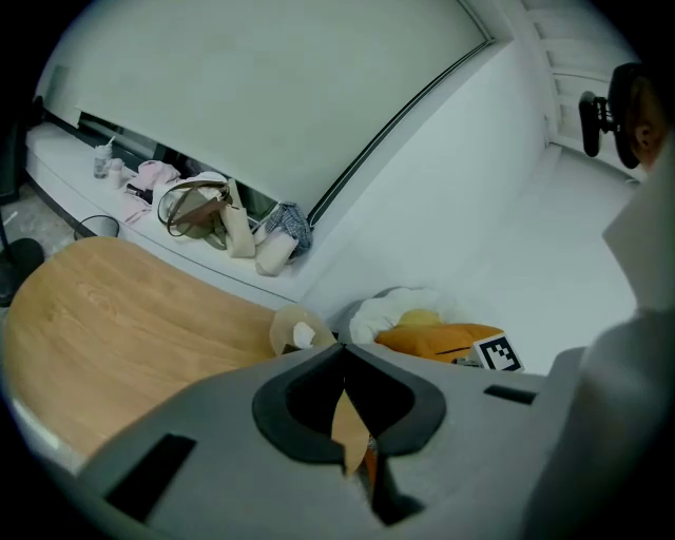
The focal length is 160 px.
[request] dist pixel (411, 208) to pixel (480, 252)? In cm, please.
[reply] 79.7 centimetres
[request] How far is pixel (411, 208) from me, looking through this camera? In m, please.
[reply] 0.665 metres
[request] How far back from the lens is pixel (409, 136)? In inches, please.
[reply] 19.2 inches
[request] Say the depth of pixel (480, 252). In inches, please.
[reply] 37.8 inches
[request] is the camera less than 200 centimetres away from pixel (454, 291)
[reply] Yes
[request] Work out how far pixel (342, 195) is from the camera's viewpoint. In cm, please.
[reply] 72.7 centimetres
